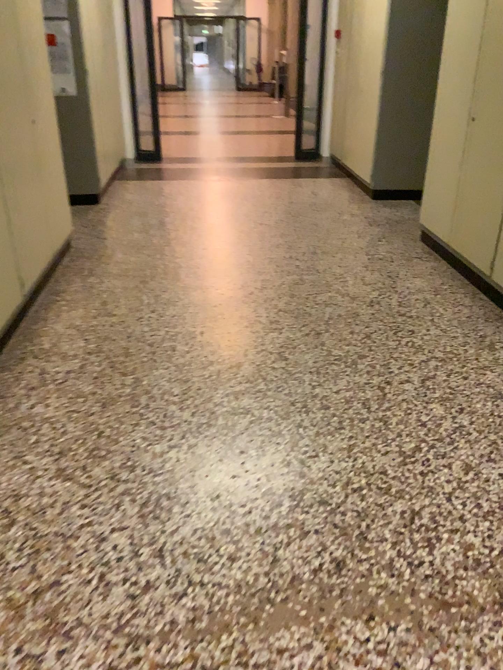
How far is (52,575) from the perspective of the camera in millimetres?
1601

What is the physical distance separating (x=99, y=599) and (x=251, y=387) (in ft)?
3.82

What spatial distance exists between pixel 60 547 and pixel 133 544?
22cm

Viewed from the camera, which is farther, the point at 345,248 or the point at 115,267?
the point at 345,248

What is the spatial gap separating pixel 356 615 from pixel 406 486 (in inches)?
21.8

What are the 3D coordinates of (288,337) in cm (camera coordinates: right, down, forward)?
(20, 5, 293)

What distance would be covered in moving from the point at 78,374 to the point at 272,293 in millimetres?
1351

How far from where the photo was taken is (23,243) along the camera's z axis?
2.88 metres

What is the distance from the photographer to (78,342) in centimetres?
287

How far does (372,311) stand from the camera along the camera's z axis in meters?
3.22

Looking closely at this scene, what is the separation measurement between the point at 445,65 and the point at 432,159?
0.55 metres

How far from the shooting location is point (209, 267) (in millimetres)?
3877

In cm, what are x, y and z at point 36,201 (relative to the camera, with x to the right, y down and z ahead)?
(-123, -73, 321)

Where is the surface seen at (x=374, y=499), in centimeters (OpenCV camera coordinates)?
(42, 58, 188)

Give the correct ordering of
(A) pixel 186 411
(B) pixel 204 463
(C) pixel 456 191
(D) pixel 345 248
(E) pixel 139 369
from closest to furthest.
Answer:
(B) pixel 204 463
(A) pixel 186 411
(E) pixel 139 369
(C) pixel 456 191
(D) pixel 345 248

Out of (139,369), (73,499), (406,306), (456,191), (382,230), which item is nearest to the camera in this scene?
(73,499)

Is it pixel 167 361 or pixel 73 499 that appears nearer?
pixel 73 499

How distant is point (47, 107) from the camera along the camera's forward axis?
3.56 m

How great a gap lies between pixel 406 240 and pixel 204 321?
2.11m

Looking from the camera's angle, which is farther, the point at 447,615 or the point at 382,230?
the point at 382,230

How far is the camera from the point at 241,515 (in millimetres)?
1808

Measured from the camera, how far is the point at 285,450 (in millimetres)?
2111

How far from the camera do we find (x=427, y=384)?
8.29 ft
